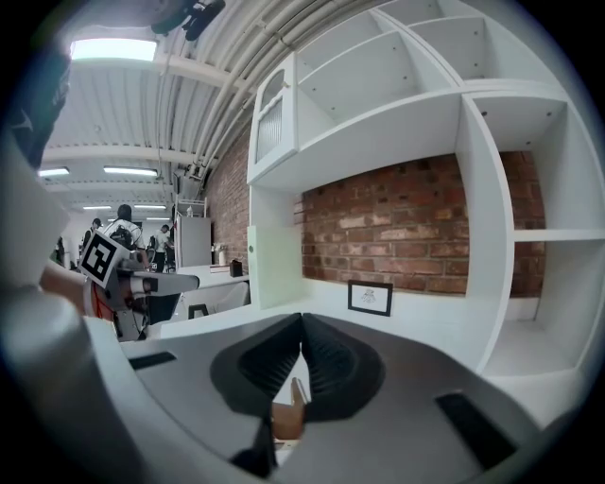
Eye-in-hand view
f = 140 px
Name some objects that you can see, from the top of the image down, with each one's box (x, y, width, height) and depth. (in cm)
white shelf unit: [175, 196, 33, 21], 245.3 cm
gray cabinet: [175, 216, 37, 52], 192.1 cm
black box: [230, 260, 13, 17], 112.9 cm
white desk: [166, 266, 83, 56], 89.6 cm

